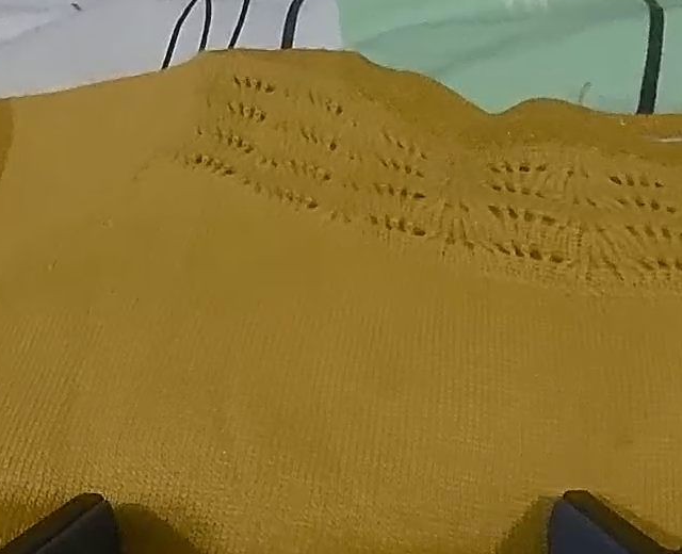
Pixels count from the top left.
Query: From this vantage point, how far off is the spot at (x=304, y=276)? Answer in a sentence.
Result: The camera is separated from the spot at (x=304, y=276) by 17.7 cm.
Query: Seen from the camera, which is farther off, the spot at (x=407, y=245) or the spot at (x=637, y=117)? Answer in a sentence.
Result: Looking at the spot at (x=407, y=245) and the spot at (x=637, y=117), the one further back is the spot at (x=637, y=117).
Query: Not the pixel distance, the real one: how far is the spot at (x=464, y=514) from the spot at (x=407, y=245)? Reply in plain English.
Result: Straight-line distance, the spot at (x=464, y=514) to the spot at (x=407, y=245): 6.9 cm.
